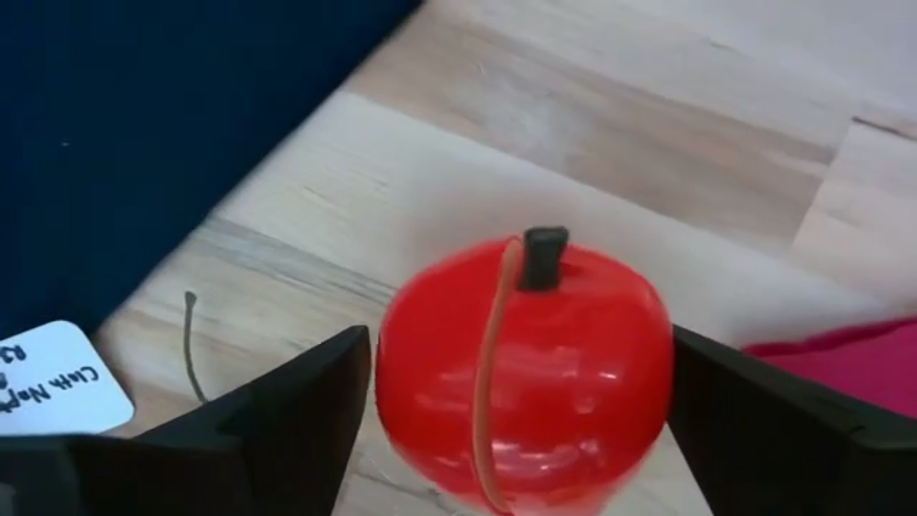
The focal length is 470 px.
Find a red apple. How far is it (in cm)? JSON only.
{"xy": [523, 374], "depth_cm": 7.7}
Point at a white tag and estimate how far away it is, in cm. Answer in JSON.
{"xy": [50, 379], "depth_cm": 12.9}
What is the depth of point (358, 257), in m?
0.126
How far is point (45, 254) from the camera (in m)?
0.127
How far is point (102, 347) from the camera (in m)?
0.134
